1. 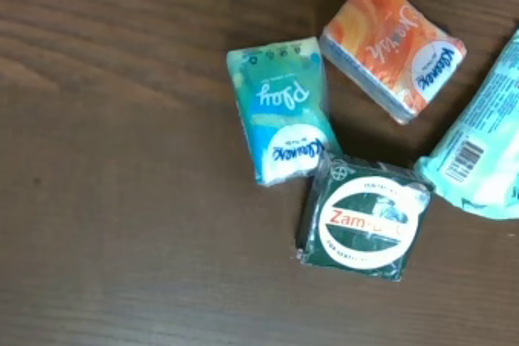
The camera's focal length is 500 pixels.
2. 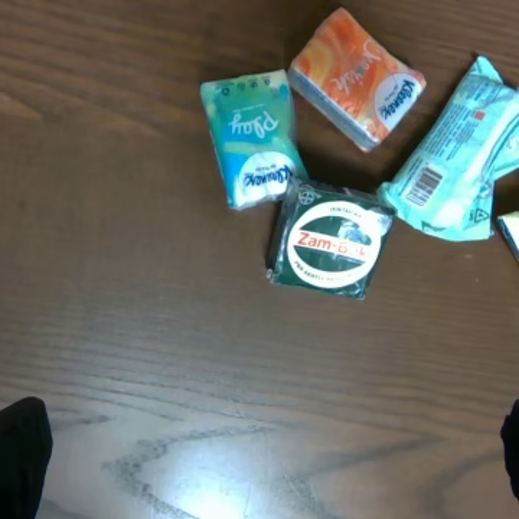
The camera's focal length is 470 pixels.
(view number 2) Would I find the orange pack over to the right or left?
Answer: Right.
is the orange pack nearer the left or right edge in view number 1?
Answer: Right.
